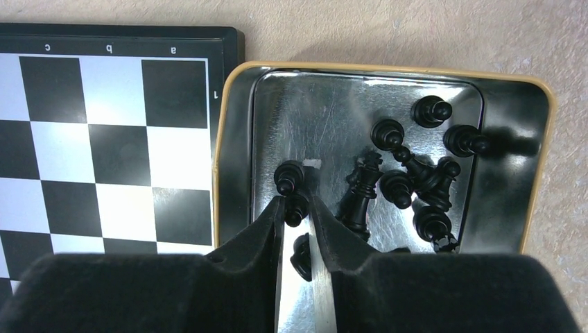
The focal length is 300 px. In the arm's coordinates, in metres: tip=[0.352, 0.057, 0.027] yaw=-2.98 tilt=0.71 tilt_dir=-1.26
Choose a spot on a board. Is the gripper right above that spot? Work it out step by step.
Board: at (111, 89)
Spot straight below the gripper: (297, 200)
Gap right in the image ~ -0.089 m
Gap up in the image ~ 0.055 m
Image right, in the arm's axes = (cos(yaw), sin(yaw)) = (cos(-2.98), sin(-2.98)) = (-0.987, -0.161)
Image up, in the arm's axes = (-sin(yaw), cos(yaw)) = (0.161, -0.987)
Move = gap right * image right + gap up * image up = -0.089 * (-0.987, -0.161) + 0.055 * (0.161, -0.987) = (0.097, -0.040) m
Target = tip + move = (0.352, 0.057) + (0.097, -0.040) = (0.449, 0.017) m
Length of the move = sqrt(0.097**2 + (-0.040)**2) = 0.105 m
Lined up (within 0.02 m)? 0.105 >= 0.02, so no
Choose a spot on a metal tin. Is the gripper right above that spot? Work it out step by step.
Metal tin: at (303, 107)
Spot straight below the gripper: (297, 200)
Gap right in the image ~ 0.002 m
Gap up in the image ~ 0.046 m
Image right, in the arm's axes = (cos(yaw), sin(yaw)) = (cos(-2.98), sin(-2.98)) = (-0.987, -0.161)
Image up, in the arm's axes = (-sin(yaw), cos(yaw)) = (0.161, -0.987)
Move = gap right * image right + gap up * image up = 0.002 * (-0.987, -0.161) + 0.046 * (0.161, -0.987) = (0.005, -0.046) m
Target = tip + move = (0.352, 0.057) + (0.005, -0.046) = (0.357, 0.011) m
Length of the move = sqrt(0.005**2 + (-0.046)**2) = 0.046 m
Lined up (within 0.02 m)? 0.046 >= 0.02, so no
